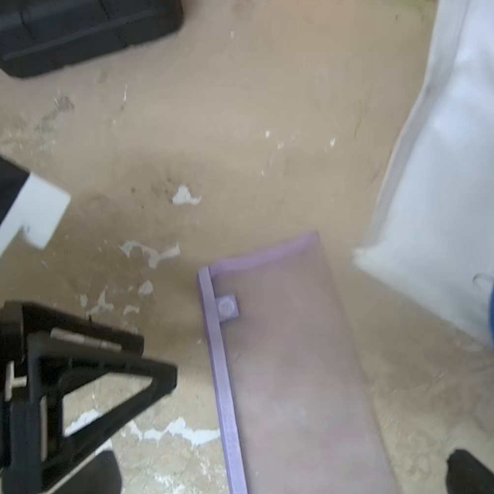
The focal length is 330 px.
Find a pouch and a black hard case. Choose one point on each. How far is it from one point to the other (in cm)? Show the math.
Pouch: pixel (302, 396), depth ≈ 26.3 cm
Black hard case: pixel (73, 25), depth ≈ 38.9 cm
Offset across the image ≈ 45.2 cm
Depth offset = 38.9 - 26.3 = 12.6 cm
Straight-line distance = sqrt(offset across the image^2 + depth offset^2) = sqrt(45.2^2 + 12.6^2) = 46.9 cm
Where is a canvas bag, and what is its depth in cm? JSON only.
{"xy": [475, 167], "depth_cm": 14.6}
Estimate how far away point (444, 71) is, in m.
0.129
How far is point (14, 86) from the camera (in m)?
0.436
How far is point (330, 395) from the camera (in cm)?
26.1
